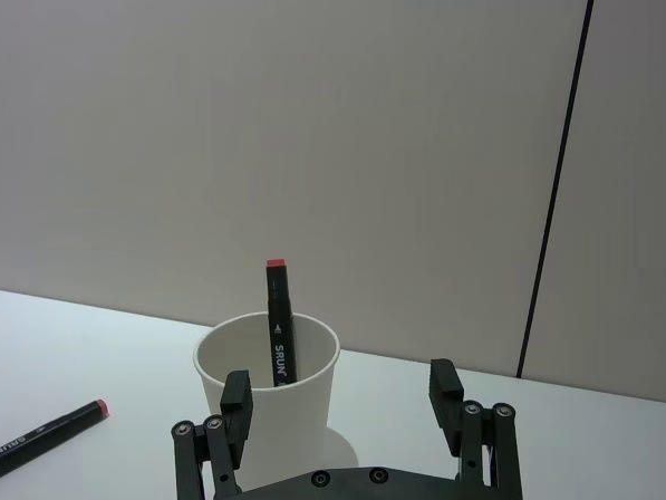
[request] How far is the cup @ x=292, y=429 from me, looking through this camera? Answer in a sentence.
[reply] The distance from the camera to the cup @ x=292, y=429 comes out to 238 millimeters.
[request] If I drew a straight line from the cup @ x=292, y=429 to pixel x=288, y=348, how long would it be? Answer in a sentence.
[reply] Going straight from the cup @ x=292, y=429 to pixel x=288, y=348 covers 57 millimeters.
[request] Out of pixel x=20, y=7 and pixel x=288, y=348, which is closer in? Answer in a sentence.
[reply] Out of pixel x=20, y=7 and pixel x=288, y=348, closest to the camera is pixel x=288, y=348.
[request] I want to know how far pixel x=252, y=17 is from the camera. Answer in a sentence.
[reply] Seen from the camera, pixel x=252, y=17 lies at a depth of 371 millimeters.
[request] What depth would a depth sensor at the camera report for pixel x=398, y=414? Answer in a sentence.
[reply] From the lens, pixel x=398, y=414 is about 369 millimeters away.
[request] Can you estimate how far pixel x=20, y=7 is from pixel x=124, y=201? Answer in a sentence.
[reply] As the crow flies, pixel x=124, y=201 to pixel x=20, y=7 is 206 millimeters.
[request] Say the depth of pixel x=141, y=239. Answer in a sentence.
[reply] In camera coordinates, pixel x=141, y=239 has a depth of 486 millimeters.
